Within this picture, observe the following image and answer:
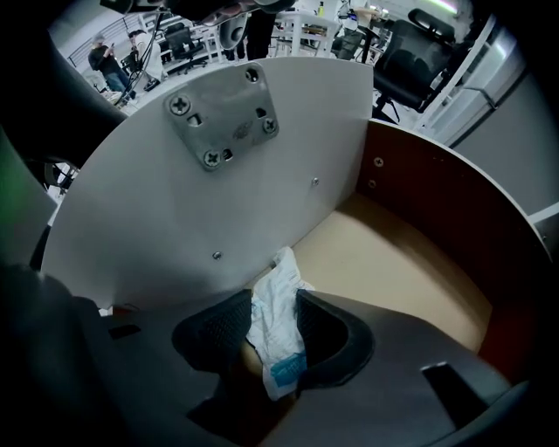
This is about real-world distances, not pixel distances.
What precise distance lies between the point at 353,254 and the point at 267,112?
140 mm

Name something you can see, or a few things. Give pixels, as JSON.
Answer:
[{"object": "open wooden drawer", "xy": [411, 271]}]

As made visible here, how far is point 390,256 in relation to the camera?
112 millimetres

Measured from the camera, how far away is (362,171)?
0.146 meters

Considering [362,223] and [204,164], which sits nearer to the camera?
[204,164]

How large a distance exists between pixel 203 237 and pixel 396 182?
19.0 cm

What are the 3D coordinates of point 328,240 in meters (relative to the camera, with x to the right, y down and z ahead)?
(0.057, 0.019, 0.142)

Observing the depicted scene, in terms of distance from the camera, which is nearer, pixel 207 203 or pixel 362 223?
pixel 207 203

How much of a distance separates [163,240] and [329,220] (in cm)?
16.0

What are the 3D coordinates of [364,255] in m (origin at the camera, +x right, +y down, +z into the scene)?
(0.090, 0.033, 0.121)

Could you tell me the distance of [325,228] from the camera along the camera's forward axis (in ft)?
0.498

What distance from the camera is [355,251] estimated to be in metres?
0.126

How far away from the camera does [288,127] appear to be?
64 mm

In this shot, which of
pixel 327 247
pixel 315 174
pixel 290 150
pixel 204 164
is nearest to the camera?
pixel 204 164

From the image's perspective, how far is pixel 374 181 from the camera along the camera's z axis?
14.0cm

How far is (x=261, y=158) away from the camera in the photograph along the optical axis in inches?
2.60

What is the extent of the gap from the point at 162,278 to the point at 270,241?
8.6 cm

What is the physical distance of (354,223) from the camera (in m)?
0.145
